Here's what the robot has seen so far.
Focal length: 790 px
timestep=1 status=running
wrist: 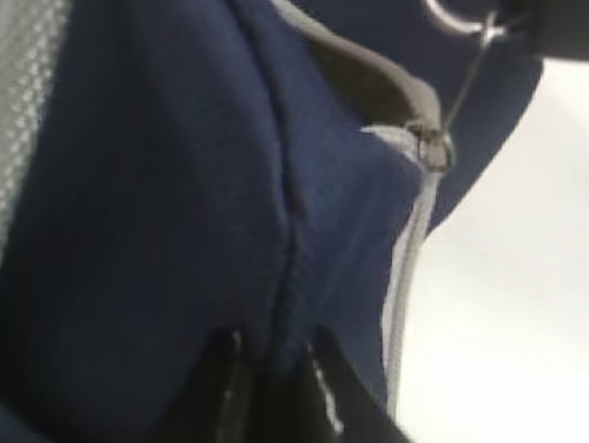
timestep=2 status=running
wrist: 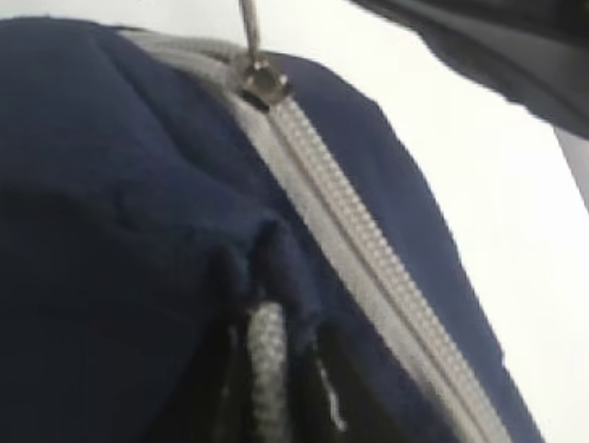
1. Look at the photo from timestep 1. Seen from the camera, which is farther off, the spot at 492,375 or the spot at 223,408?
the spot at 492,375
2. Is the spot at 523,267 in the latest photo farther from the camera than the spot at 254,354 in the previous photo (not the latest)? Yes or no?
yes
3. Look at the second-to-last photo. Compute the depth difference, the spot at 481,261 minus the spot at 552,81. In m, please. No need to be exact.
about -0.10 metres
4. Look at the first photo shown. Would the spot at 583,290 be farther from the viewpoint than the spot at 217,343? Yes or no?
yes
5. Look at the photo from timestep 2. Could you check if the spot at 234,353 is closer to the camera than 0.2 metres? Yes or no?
yes
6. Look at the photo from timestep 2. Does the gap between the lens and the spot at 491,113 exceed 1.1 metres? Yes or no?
no
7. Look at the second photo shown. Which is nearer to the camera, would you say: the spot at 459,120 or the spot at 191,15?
the spot at 191,15
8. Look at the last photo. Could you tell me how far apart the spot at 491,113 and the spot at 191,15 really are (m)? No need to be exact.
about 0.26 metres
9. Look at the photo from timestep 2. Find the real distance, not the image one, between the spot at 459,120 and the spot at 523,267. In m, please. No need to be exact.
about 0.11 metres
